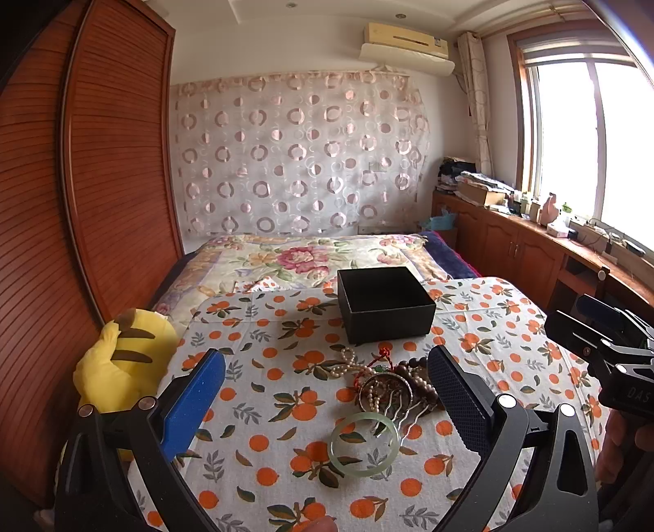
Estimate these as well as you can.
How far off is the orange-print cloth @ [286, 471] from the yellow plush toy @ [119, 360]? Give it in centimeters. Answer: roughly 43.8 centimetres
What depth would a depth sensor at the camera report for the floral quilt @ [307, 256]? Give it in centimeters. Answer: roughly 131.2 centimetres
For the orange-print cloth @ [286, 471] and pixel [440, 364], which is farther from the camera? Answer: the orange-print cloth @ [286, 471]
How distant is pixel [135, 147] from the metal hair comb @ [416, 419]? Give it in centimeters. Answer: roughly 125.6 centimetres
